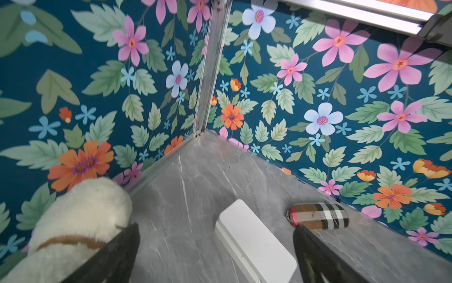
| Up or down in image to aim the fingers at the white box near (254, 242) | down |
| required lateral move for the white box | right |
| lateral gap from the fingertips to the tan plaid roll | right by 9 inches |
| approach-axis distance from the fingertips to the tan plaid roll | 8 inches |
